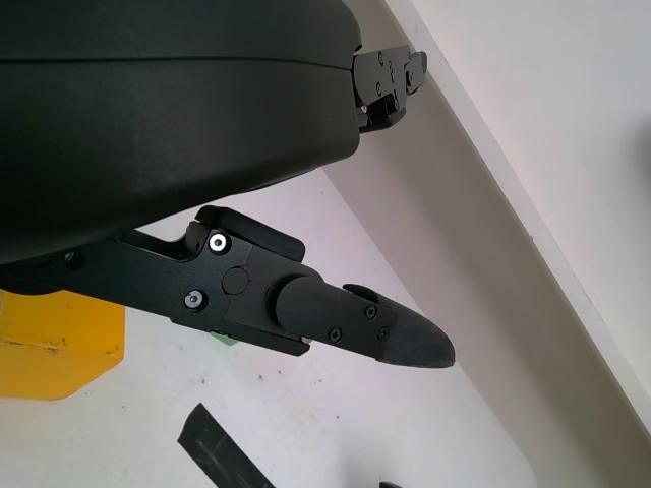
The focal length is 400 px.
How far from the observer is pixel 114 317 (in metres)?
0.157

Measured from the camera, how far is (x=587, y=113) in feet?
1.428

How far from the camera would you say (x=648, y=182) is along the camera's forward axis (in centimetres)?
45.6

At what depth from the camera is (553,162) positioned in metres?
0.444

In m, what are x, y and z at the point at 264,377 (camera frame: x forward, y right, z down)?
(0.293, -0.044, 0.101)

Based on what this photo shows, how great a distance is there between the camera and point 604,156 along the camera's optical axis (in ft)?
1.470

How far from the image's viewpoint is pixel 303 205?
52.7 centimetres

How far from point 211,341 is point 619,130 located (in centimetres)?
48.1

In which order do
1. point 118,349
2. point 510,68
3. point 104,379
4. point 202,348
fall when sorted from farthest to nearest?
point 510,68, point 202,348, point 104,379, point 118,349

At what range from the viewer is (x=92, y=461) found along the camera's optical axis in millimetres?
171

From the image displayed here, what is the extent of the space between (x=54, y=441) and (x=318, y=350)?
0.240 meters

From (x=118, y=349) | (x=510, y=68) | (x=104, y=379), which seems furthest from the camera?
(x=510, y=68)

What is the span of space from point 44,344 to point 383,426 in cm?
35.6

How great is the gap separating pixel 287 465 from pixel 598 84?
0.482m

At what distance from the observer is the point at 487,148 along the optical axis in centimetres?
35.9

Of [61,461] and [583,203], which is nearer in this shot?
[61,461]

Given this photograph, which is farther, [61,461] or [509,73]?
[509,73]

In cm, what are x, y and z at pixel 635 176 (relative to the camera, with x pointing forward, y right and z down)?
(45.4, 35.7, -7.4)

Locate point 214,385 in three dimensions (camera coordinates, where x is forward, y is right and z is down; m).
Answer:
(0.250, -0.070, 0.091)

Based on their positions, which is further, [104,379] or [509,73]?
[509,73]

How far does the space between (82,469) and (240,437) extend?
0.097 meters

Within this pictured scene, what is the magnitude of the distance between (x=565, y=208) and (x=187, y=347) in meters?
0.431

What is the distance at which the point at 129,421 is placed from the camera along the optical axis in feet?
0.635
